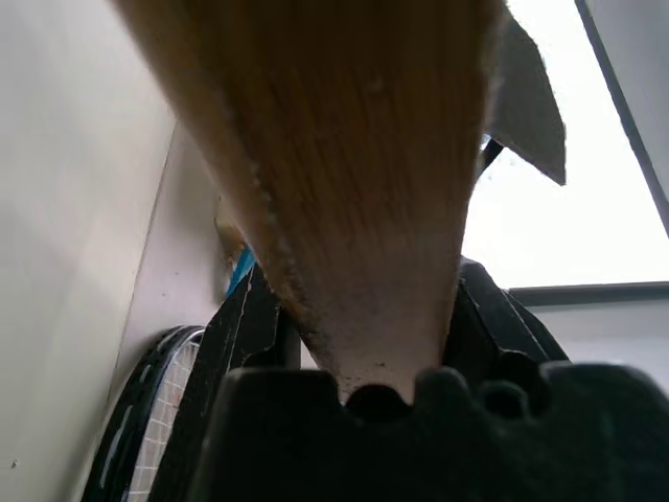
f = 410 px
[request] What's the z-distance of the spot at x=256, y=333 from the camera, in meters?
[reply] around 0.065 meters
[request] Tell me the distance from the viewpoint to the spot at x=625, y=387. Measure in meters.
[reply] around 0.058 meters
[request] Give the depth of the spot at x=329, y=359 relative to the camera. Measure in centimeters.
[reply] around 7.5 centimeters
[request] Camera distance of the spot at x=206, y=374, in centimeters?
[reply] around 6.3 centimeters
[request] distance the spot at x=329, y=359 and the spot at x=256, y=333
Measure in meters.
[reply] around 0.017 meters
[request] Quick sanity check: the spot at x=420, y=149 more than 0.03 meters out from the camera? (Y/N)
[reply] Y
